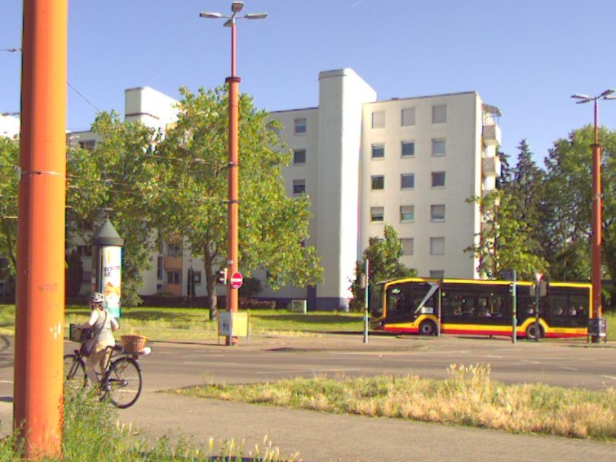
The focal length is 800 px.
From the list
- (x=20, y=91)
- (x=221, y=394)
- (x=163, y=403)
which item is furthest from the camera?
(x=221, y=394)

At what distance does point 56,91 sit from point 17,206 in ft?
3.48

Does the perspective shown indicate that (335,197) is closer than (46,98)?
No

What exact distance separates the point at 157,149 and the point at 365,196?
2490cm

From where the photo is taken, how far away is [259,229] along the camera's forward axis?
5775cm

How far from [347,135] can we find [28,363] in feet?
220

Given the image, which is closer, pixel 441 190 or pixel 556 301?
pixel 556 301

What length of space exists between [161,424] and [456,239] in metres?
64.9

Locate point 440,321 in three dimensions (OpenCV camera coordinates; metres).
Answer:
(7.20, 4.92, 46.92)

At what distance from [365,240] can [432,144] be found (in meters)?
9.80

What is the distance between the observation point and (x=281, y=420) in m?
9.95

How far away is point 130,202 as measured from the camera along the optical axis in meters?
62.7

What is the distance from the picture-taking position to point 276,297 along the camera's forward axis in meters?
74.0

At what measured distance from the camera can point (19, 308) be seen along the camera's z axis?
6762 mm

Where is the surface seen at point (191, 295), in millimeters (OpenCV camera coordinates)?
(-10932, 5696, 74311)

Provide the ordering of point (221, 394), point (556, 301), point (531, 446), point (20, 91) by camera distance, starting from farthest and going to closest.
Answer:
point (556, 301), point (221, 394), point (531, 446), point (20, 91)

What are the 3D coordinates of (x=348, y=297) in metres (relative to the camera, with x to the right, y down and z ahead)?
(3.25, 5.48, 69.82)

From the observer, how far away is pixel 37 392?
670 cm

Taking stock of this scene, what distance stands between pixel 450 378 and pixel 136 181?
48669mm

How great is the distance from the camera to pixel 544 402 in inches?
438

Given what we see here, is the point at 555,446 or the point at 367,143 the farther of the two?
the point at 367,143

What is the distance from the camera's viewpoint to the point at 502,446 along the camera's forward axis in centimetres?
876

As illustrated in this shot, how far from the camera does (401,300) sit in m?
47.4
